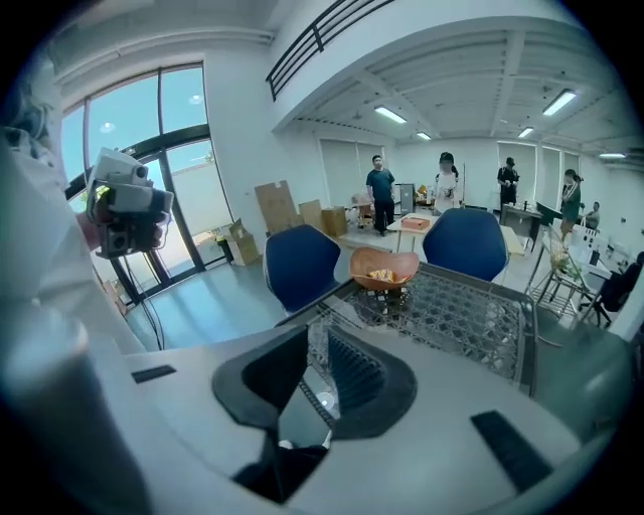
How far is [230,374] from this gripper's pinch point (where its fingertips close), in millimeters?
66

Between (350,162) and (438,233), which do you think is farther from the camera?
(350,162)

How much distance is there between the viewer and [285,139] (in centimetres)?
288.9

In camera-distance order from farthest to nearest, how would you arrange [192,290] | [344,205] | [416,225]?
[344,205], [192,290], [416,225]

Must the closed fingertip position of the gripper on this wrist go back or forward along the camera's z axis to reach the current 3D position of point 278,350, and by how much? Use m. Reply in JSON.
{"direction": "back", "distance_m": 0.032}

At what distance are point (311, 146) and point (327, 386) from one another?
4260 millimetres

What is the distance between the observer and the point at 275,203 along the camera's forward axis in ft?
9.543

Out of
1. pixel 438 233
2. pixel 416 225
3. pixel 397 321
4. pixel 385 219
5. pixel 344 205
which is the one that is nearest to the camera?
pixel 397 321

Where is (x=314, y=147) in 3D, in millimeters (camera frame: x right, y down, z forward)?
(-157, -2698, 3368)

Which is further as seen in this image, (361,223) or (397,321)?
(361,223)

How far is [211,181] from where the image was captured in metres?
2.477

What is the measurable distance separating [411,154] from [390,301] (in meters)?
6.733

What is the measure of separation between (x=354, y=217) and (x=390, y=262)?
4100mm

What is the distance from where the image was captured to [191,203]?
2.362 metres

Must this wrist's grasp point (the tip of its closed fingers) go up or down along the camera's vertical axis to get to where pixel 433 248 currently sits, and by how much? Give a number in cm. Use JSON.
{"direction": "up", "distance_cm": 8.2}

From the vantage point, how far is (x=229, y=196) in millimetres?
2593

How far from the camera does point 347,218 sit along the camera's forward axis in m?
4.404

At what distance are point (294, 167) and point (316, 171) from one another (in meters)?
0.625

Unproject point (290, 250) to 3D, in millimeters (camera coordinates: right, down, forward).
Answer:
(-159, -17, 781)

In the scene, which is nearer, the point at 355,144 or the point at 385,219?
the point at 385,219

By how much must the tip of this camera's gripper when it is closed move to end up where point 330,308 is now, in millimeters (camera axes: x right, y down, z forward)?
(39, 122, 367)

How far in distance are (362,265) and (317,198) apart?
11.429ft

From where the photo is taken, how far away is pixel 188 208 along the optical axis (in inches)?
92.45

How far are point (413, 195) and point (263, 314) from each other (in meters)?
4.641

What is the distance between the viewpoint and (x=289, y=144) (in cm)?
297.5

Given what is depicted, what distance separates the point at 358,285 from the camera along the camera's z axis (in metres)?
0.554

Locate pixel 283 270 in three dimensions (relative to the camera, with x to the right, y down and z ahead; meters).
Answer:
(-0.187, 0.079, 0.742)
